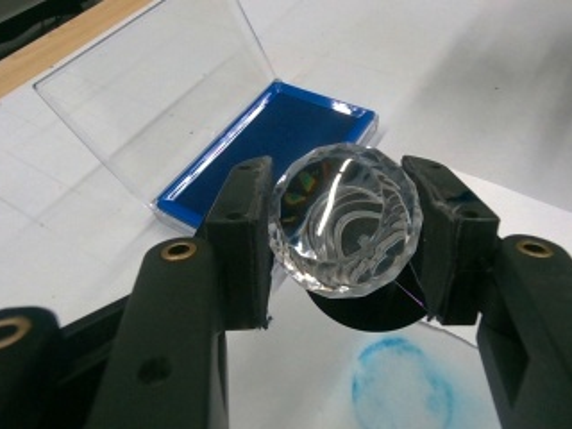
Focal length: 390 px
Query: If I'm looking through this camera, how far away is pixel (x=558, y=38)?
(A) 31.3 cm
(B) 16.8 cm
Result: A
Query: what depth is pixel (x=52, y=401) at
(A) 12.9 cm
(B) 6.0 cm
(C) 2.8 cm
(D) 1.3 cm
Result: B
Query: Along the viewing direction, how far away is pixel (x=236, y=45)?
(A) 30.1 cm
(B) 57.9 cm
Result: A
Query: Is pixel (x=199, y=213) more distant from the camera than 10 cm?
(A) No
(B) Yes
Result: B
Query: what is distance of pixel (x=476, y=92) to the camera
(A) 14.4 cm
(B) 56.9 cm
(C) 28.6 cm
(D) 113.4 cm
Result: C
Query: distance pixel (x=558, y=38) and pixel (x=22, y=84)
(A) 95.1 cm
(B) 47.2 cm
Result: B
